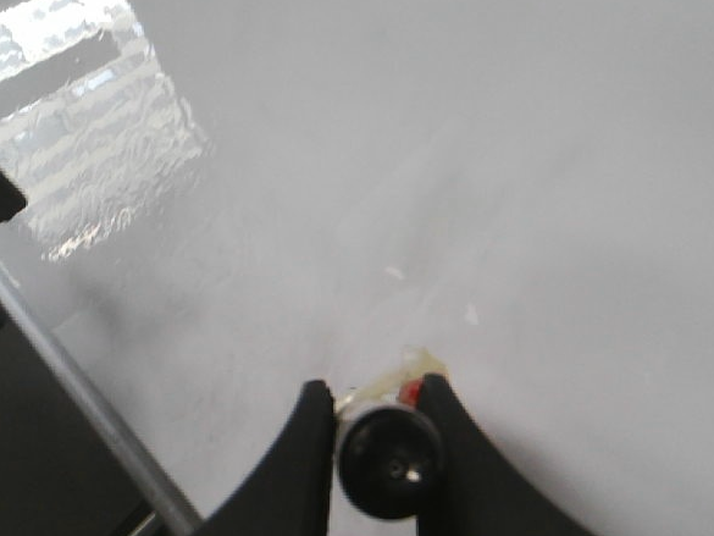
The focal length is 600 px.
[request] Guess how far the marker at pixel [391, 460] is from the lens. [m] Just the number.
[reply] 0.087
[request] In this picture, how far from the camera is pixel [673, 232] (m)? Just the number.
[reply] 0.182
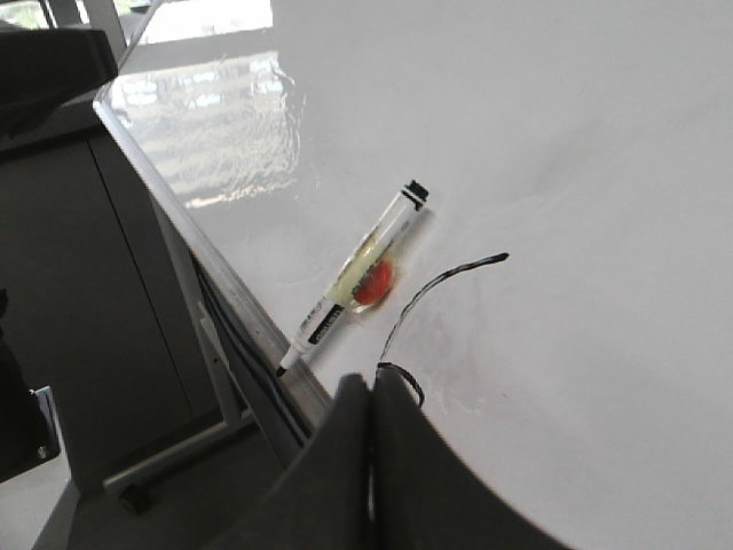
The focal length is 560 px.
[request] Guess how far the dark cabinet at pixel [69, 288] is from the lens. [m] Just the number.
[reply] 0.995
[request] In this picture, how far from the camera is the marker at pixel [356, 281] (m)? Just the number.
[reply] 0.316
